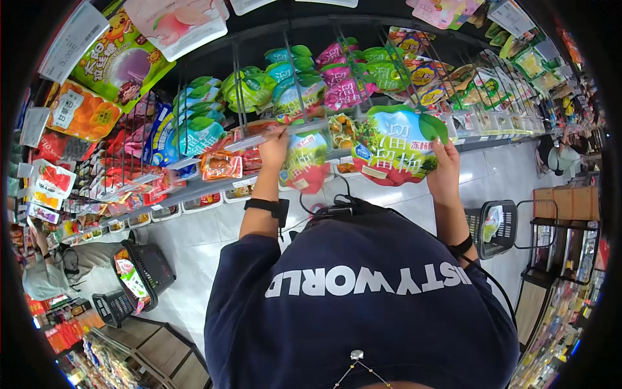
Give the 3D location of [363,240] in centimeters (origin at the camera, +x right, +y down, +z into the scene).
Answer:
(6.3, 5.5, 23.3)

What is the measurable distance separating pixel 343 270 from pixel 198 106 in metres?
0.535

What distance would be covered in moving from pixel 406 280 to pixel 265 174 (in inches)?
13.61

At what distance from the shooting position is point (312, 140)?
1.490 feet

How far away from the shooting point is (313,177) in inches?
19.17

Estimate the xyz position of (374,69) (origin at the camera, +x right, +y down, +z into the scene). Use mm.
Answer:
(179, -359, 466)

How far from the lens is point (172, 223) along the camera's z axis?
1443mm

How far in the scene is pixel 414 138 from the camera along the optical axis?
0.274 m

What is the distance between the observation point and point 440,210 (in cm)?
30.2

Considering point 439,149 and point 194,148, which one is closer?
point 439,149

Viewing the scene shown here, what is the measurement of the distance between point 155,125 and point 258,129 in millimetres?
395

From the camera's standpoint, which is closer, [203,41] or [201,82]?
[203,41]

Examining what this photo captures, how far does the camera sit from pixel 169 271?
1.347 m

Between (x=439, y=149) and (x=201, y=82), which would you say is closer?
(x=439, y=149)

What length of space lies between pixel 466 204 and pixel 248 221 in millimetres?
2000

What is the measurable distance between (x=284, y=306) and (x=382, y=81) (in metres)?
0.611

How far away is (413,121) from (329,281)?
251 mm

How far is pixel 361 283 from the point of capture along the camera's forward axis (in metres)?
0.182

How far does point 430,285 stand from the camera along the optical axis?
0.169 metres

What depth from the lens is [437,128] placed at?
0.249m

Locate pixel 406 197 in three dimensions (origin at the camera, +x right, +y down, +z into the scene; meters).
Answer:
(0.821, 0.021, 1.597)
